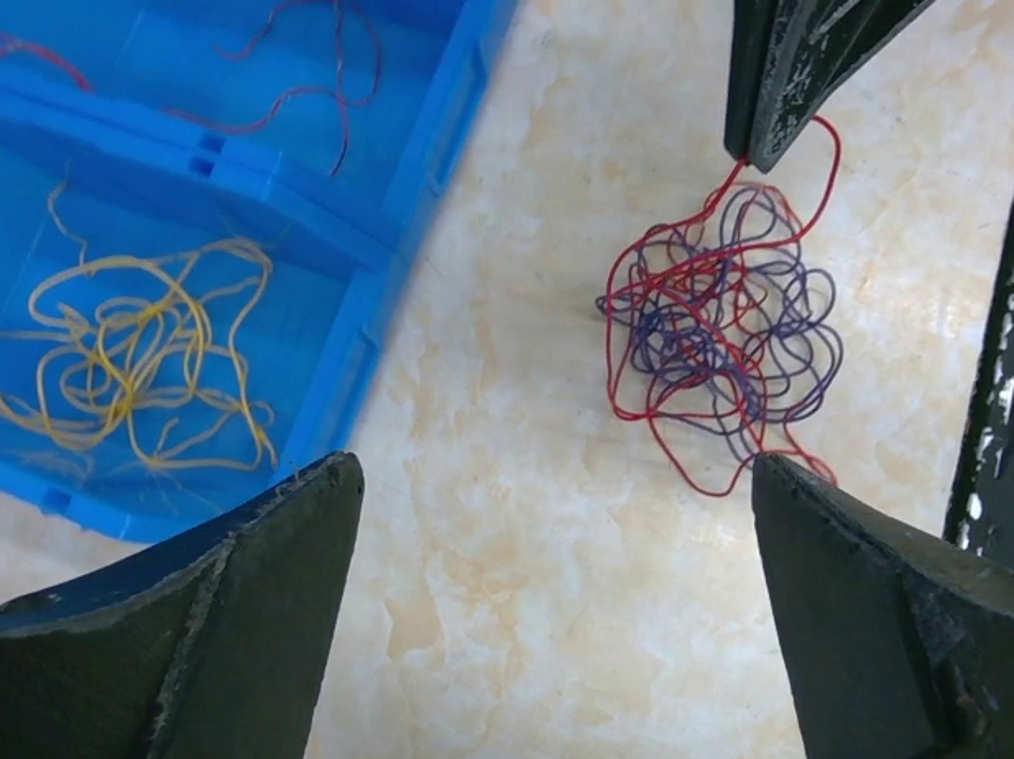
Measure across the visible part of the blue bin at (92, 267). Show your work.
True size ≈ 15.0 cm
Endpoints: (16, 494), (138, 135)
Size in the image = √((138 - 16)² + (494 - 135)²) = 379 px
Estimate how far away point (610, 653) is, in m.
0.352
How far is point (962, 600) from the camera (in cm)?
7.6
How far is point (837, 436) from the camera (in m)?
0.360
